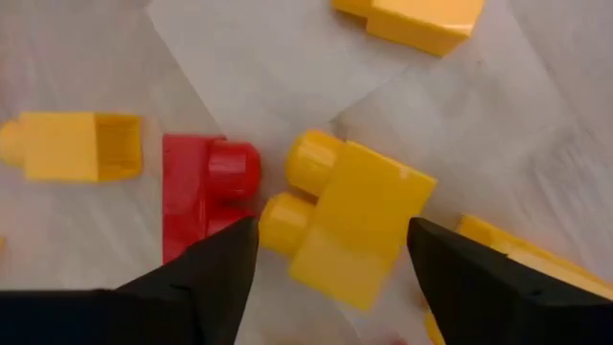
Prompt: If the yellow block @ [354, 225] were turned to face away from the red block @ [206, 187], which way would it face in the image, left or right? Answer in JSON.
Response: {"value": "right"}

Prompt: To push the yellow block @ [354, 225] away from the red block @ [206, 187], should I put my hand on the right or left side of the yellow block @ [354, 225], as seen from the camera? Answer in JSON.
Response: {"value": "left"}

